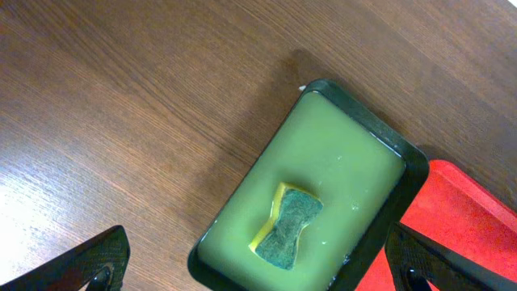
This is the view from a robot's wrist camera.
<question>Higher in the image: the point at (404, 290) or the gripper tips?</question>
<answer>The gripper tips.</answer>
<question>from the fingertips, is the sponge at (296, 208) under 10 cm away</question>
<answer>No.</answer>
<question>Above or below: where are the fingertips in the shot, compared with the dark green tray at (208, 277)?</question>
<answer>Above.</answer>
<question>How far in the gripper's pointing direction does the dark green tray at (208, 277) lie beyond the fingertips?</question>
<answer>13.7 cm.</answer>
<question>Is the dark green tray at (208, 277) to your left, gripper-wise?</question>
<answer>Yes.</answer>
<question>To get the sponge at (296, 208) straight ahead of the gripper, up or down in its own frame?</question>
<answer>Down.</answer>
